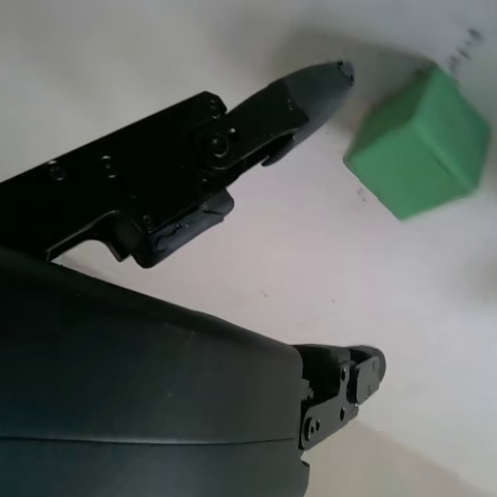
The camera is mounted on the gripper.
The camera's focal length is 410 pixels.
i need the depth for the green block at 420,145 -> 18.5 centimeters
How much jaw opening does the green block at 420,145 require? -> 6.4 centimeters
